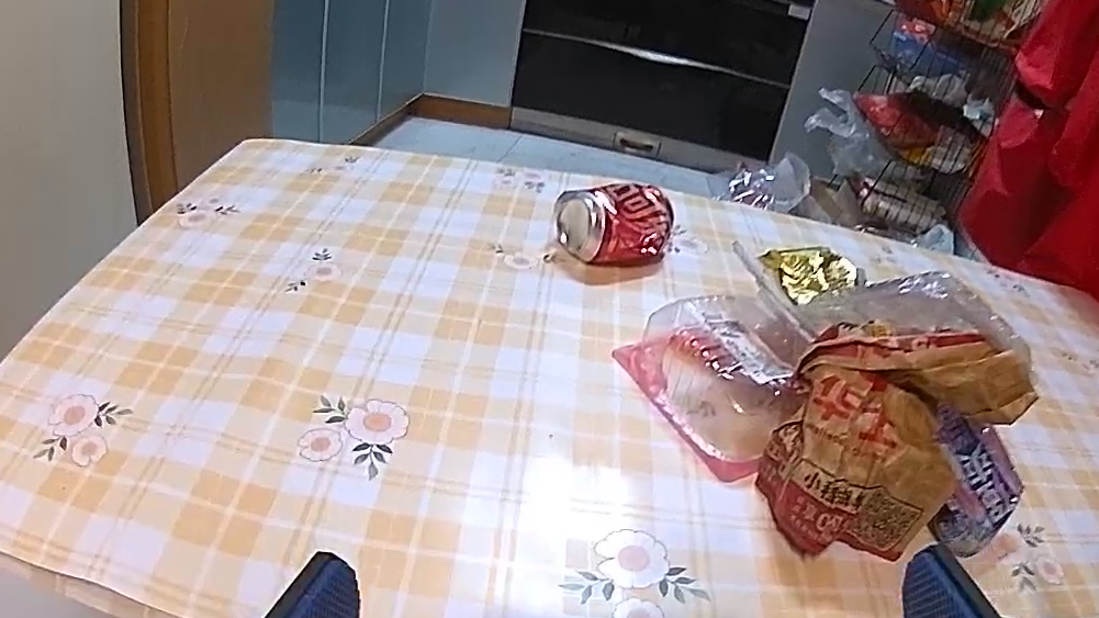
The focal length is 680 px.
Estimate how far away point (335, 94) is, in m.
1.534
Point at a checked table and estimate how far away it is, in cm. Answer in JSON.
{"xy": [302, 399], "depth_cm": 38.8}
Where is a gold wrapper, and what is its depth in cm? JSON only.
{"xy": [807, 272], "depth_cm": 61.8}
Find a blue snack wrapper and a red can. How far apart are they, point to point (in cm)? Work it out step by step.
Blue snack wrapper: at (983, 481), depth ≈ 39.3 cm
Red can: at (615, 223), depth ≈ 57.5 cm
Offset in the image plane ≈ 31.2 cm
Depth offset = 57.5 - 39.3 = 18.2 cm
Straight-line distance = sqrt(offset in the image plane^2 + depth offset^2) = sqrt(31.2^2 + 18.2^2) = 36.1 cm
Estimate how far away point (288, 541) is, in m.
0.307
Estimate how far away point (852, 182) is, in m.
1.704
